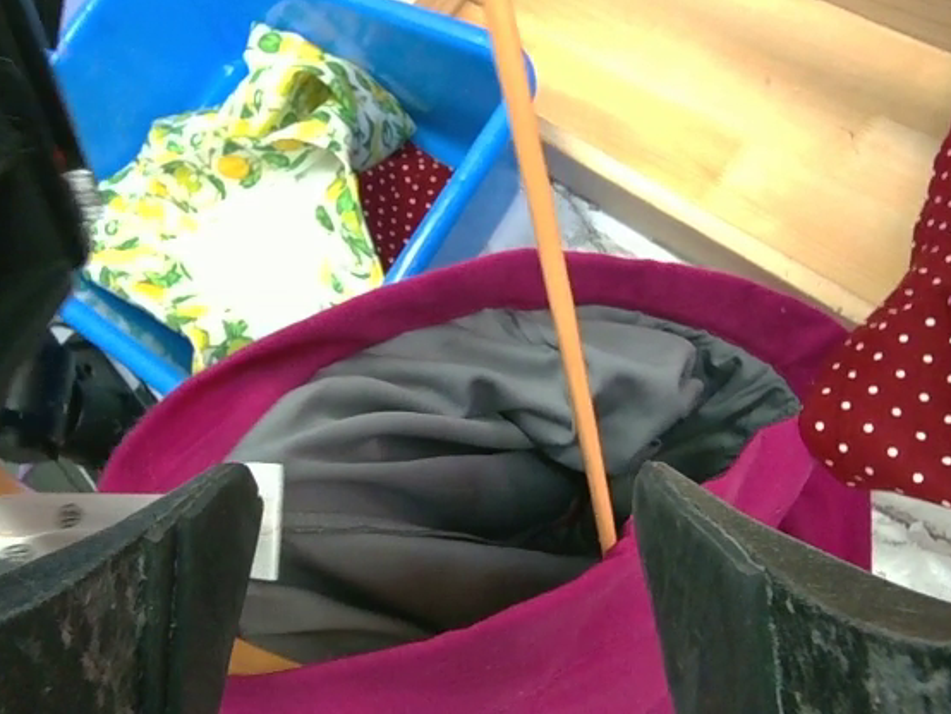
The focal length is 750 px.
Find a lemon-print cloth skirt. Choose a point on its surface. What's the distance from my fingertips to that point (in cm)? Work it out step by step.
Where the fingertips would meet: at (442, 476), depth ≈ 14.9 cm
Lemon-print cloth skirt: at (230, 239), depth ≈ 51.6 cm
Forward = object depth - fingertip depth = 51.6 - 14.9 = 36.7 cm
Right of the fingertips ≈ -16.0 cm
Down from the fingertips ≈ -11.8 cm
Total distance = sqrt(forward^2 + right^2 + down^2) = sqrt(36.7^2 + (-16.0)^2 + (-11.8)^2) = 41.7 cm
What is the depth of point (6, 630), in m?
0.070
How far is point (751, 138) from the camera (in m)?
0.536
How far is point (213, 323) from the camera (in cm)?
46.9
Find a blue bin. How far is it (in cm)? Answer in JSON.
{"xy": [148, 52], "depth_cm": 63.3}
